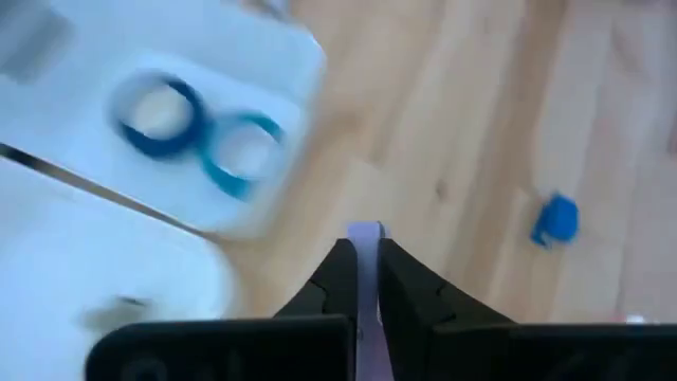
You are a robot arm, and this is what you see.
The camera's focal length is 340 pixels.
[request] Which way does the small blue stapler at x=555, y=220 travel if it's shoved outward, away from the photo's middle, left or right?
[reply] Right
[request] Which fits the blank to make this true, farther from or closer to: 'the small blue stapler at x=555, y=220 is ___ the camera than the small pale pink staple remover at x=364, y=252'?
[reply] Farther from
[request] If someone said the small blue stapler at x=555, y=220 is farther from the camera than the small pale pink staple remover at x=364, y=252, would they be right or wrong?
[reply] Right
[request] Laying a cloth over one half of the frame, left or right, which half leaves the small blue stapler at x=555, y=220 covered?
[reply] Right
